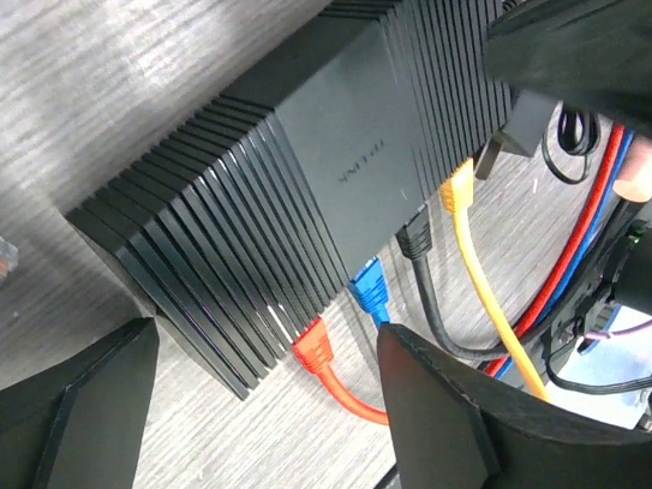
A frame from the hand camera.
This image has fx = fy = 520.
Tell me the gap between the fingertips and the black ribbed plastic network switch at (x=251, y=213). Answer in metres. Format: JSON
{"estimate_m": 0.038}
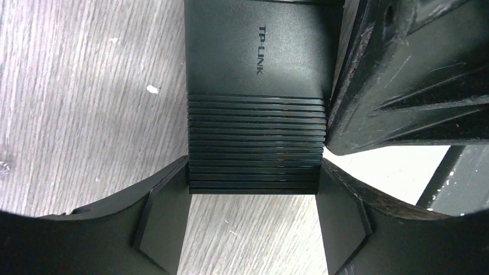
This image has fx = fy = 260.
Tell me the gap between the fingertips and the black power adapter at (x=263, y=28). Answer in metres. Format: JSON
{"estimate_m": 0.073}
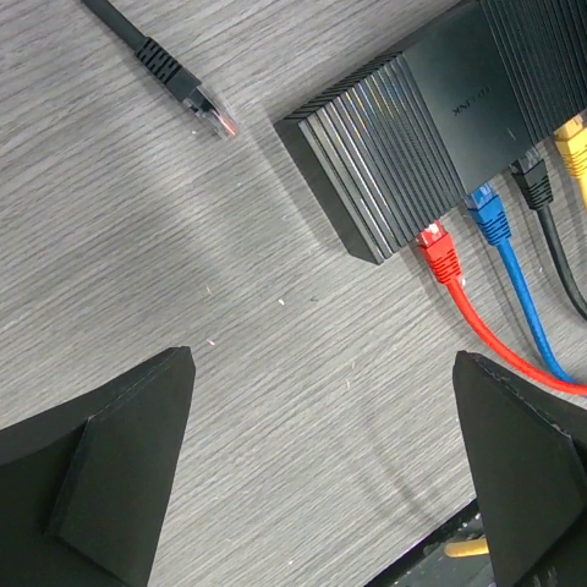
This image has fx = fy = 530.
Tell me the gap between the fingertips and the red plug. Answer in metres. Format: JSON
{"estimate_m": 0.106}
